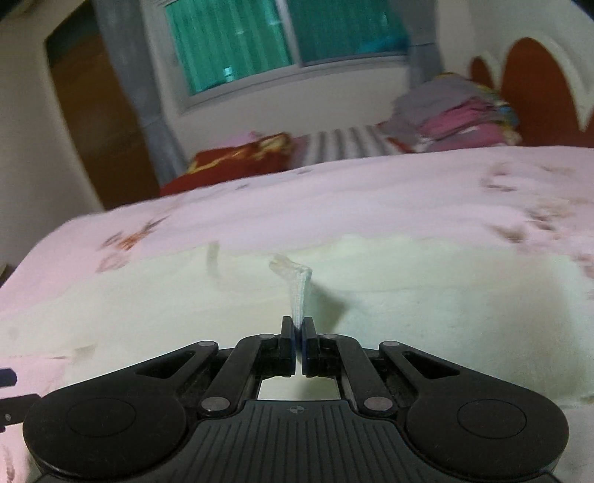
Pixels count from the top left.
Q: Please report the distance between the lens and the spot at <182, 122>. Tell me briefly.
A: The depth is 1.64m.
Q: So how far away from us is the spot at <280, 204> in this picture? Tell me briefly.
A: Roughly 0.34m.
Q: Where along the depth axis is the spot at <340, 71>, counting from the camera? Tell me briefly.
A: 1.40m from the camera.
Q: Can you see whether the spot at <107, 178> or the spot at <323, 155> is farther from the camera? Tell me briefly.
A: The spot at <107, 178> is further.
Q: How far into the scene is the spot at <383, 187>, counting from the camera? Tell me briefly.
A: 0.32m or so.
